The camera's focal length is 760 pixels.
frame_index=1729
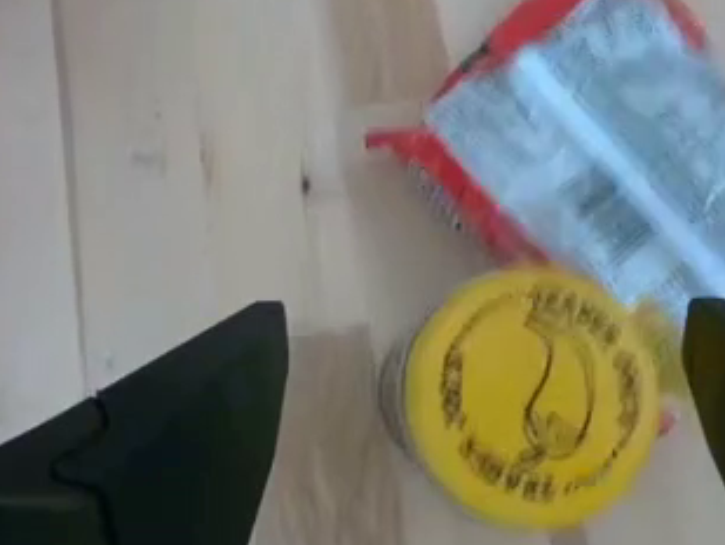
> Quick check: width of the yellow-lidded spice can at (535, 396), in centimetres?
4.9
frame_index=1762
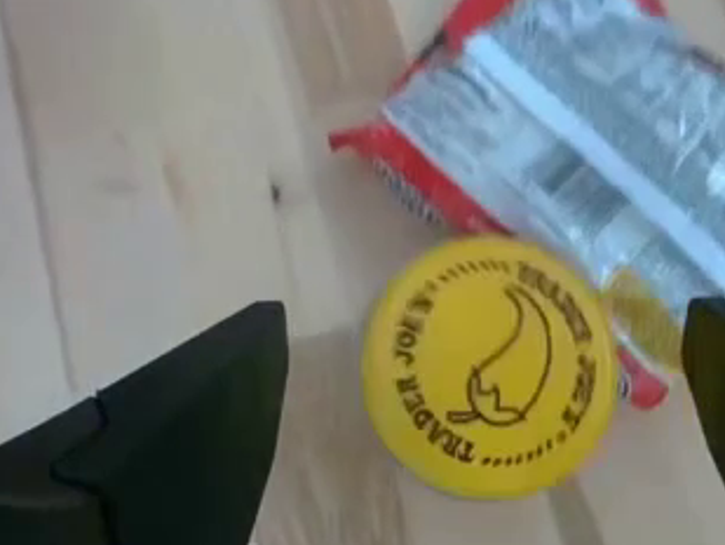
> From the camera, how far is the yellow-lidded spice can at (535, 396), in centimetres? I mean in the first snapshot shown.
14.0
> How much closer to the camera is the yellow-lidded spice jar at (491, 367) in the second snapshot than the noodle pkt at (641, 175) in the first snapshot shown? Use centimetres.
9.4
